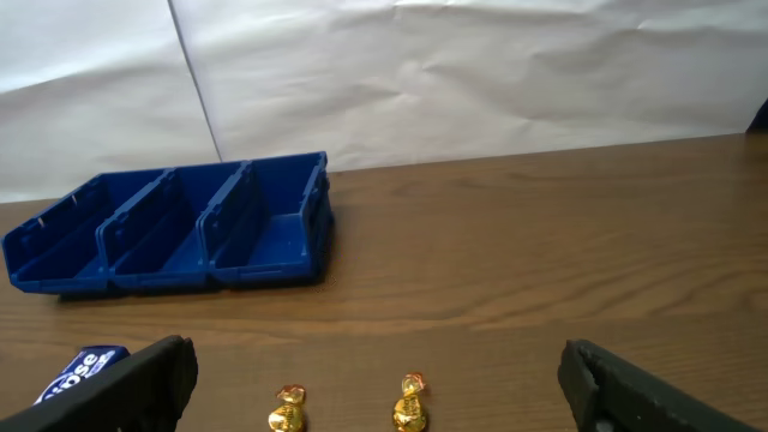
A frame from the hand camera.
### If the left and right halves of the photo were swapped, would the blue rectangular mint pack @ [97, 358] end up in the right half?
Yes.

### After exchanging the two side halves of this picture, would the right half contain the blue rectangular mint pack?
Yes.

